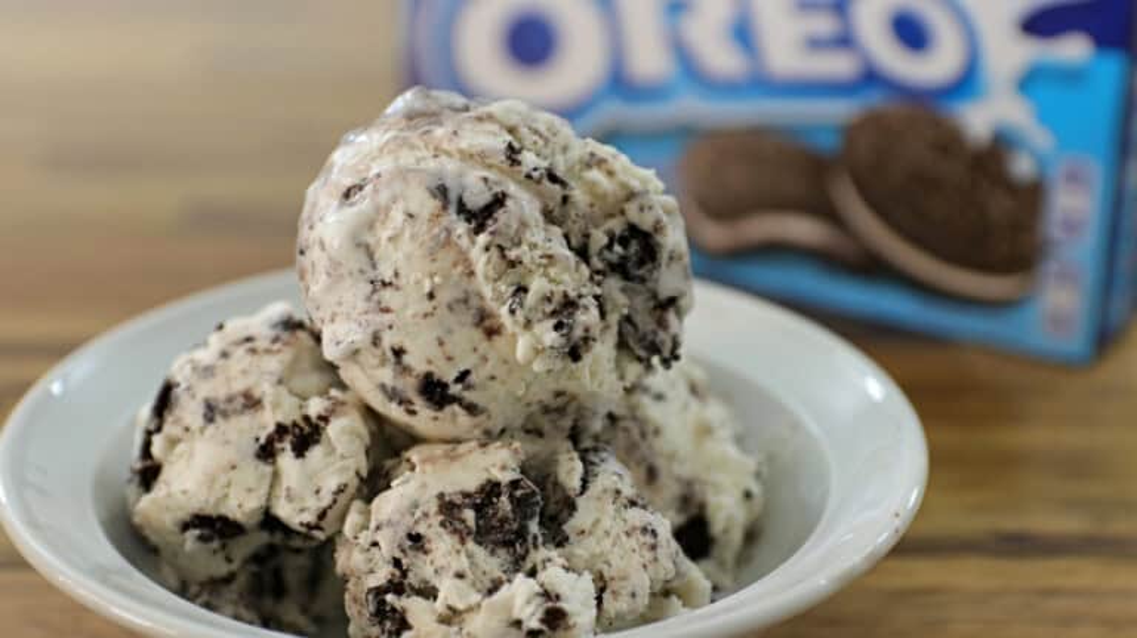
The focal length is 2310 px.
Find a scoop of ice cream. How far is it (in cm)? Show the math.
Position in the image: (487, 267)
Edge pixels: (301, 237), (689, 293)
Span in pixels = sqrt((689 - 301)^2 + (293 - 237)^2) = 392 px
Actual span ≈ 5.7 cm
Distance from the camera = focal length * actual span / span in pixels = 2310 * 5.7 / 392 = 33.6 cm
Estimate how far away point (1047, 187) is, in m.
0.465
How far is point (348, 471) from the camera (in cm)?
33.7
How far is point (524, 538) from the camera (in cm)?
32.8
